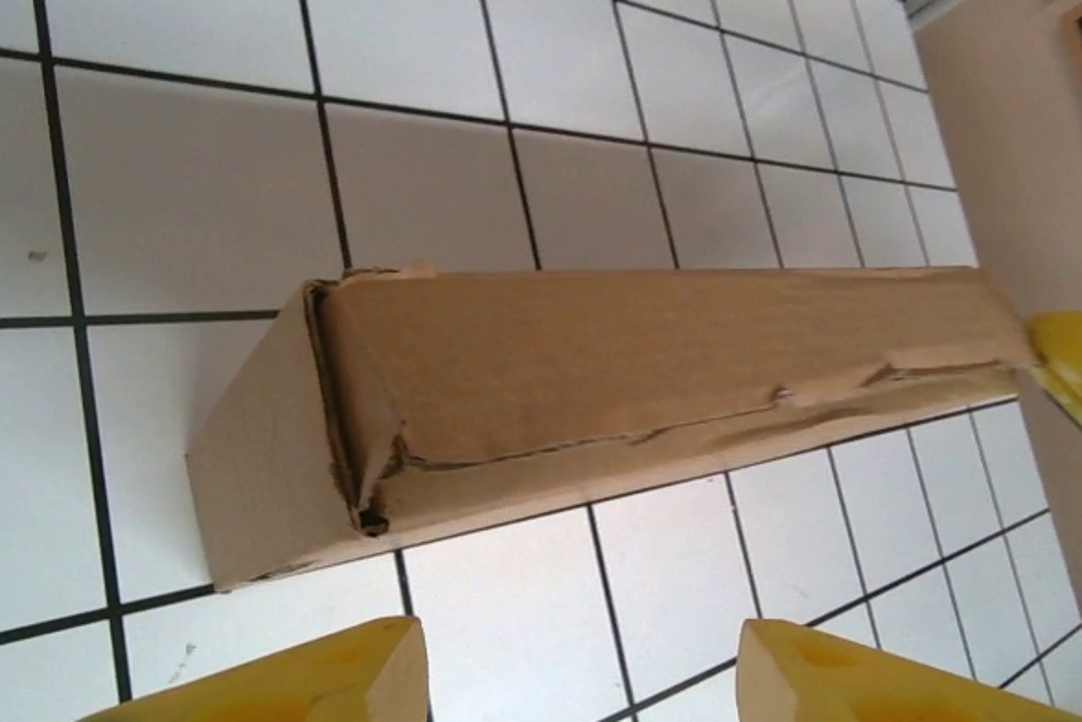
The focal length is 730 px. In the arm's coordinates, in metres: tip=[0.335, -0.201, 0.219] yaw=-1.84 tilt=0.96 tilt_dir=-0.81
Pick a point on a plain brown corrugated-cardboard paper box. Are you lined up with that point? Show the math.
Plain brown corrugated-cardboard paper box: pixel (403, 409)
Going straight down, the gripper lands at: (230, 634)
Gap right in the image: about -0.011 m (measured parallel to the ground, though from here the point appears right of the landing spot)
Gap up in the image: about 0.040 m
Image right, in the arm's axes = (cos(yaw), sin(yaw)) = (cos(-1.84), sin(-1.84)) = (-0.266, -0.964)
Image up, in the arm's axes = (-sin(yaw), cos(yaw)) = (0.964, -0.266)
Move = gap right * image right + gap up * image up = -0.011 * (-0.266, -0.964) + 0.040 * (0.964, -0.266) = (0.041, 0.000) m
New position = tip + move = (0.335, -0.201) + (0.041, 0.000) = (0.376, -0.201) m
Distance to move = sqrt(0.041^2 + 0.000^2) = 0.041 m
Lined up (within 0.02 m)? 0.041 >= 0.02, so no
